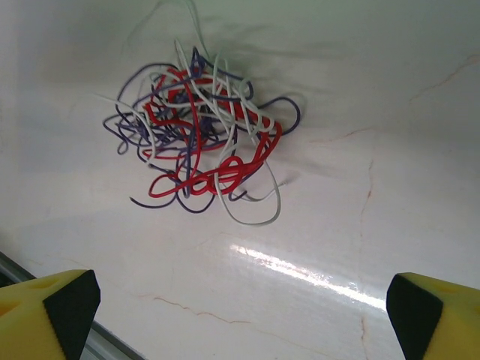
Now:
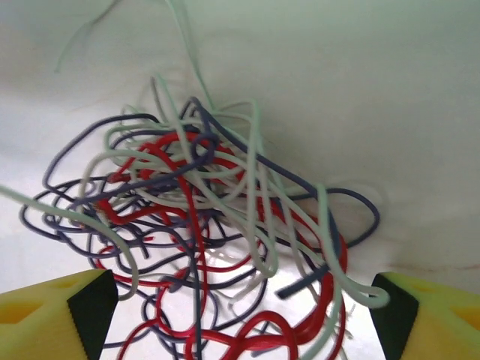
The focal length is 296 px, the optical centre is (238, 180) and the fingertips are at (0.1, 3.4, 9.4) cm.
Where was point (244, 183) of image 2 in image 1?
[220, 89]
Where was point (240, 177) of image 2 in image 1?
[218, 88]
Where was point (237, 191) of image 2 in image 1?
[217, 94]
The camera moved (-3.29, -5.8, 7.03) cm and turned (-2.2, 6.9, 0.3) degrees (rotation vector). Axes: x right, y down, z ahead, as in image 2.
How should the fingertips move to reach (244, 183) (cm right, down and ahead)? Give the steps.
Same point in image 1: (220, 89)
Lens distortion: small
With the camera's turn undone = (220, 89) rotated by (2.2, -6.9, -0.3) degrees = (183, 75)
Shift in y = 75 - 183 = -108 px
Pixels from centre = 75 - 180 = -105 px
Depth = (focal length * move down - pixels from centre * move ahead) / shift = (296 * (-5.8) - (-105) * 7.03) / (-108) = (-1716.8 - (-738.15)) / (-108) = -978.65 / (-108) = 9.1 cm
Right of the camera = (x - centre x) * depth / focal length = (244 - 238) * 9.1 / 296 = 0.2 cm
Down from the camera = (y - centre y) * depth / focal length = (183 - 180) * 9.1 / 296 = 0.1 cm
Offset = (right, down, depth) - fingertips = (0.2, 0.1, 9.1) - (0.1, 3.4, 9.4) = (0.1, -3.3, -0.3) cm
Would closing now pinch that exact spot? no
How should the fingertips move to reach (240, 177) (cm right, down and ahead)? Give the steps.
Same point in image 1: (218, 88)
Lens distortion: small
With the camera's turn undone = (218, 88) rotated by (2.2, -6.9, -0.3) degrees = (181, 74)
Shift in y = 74 - 177 = -103 px
Pixels from centre = 74 - 180 = -106 px
Depth = (focal length * move down - pixels from centre * move ahead) / shift = (296 * (-5.8) - (-106) * 7.03) / (-103) = (-1716.8 - (-745.18)) / (-103) = -971.62 / (-103) = 9.4 cm
Right of the camera = (x - centre x) * depth / focal length = (240 - 238) * 9.4 / 296 = 0.1 cm
Down from the camera = (y - centre y) * depth / focal length = (177 - 180) * 9.4 / 296 = -0.1 cm
Offset = (right, down, depth) - fingertips = (0.1, -0.1, 9.4) - (0.1, 3.4, 9.4) = (0.0, -3.5, 0.0) cm
Would closing now pinch that exact spot? no
